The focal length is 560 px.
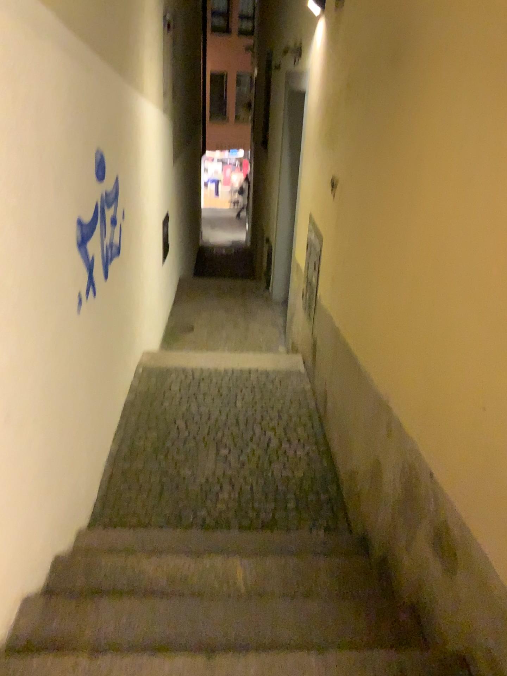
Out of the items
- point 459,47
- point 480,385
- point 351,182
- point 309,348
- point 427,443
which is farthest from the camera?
point 309,348

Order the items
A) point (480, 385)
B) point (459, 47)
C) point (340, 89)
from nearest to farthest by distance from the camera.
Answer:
point (480, 385)
point (459, 47)
point (340, 89)

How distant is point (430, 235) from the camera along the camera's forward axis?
1.85 metres

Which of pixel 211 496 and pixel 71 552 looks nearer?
pixel 71 552

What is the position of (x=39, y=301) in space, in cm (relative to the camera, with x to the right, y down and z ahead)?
(-69, -10, 183)

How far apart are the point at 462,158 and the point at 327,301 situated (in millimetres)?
2229

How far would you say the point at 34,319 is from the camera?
1774 mm

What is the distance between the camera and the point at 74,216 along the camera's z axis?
7.48ft

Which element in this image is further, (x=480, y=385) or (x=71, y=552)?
(x=71, y=552)

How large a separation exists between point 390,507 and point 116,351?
6.41 feet

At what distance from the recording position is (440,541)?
168 cm

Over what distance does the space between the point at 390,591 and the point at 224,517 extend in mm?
1002

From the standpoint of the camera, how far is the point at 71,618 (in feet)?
5.30

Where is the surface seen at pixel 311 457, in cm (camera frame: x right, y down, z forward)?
(36, 76, 339)

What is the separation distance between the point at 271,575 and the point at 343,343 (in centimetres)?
151

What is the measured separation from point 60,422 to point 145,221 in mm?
2637

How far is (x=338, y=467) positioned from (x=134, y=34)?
3.07 meters

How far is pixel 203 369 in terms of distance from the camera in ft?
14.6

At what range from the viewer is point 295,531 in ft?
8.63

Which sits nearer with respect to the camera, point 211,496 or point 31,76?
point 31,76

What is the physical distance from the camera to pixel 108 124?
297cm

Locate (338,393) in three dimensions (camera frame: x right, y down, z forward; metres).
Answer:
(0.51, 0.37, 3.33)

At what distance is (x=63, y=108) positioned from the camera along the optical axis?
81.1 inches
